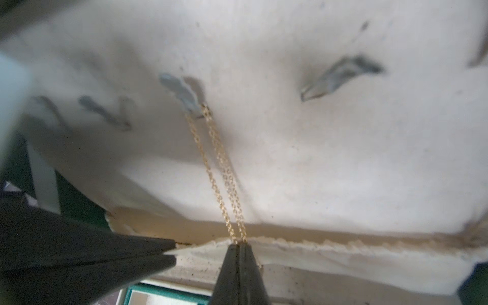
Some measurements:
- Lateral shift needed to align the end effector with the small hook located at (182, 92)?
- left: 2cm
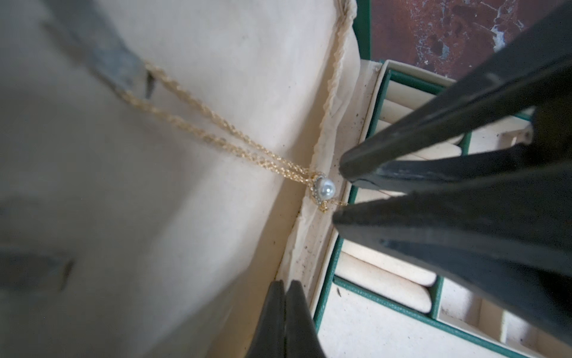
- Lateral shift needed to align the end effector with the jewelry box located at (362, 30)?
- right: 5cm
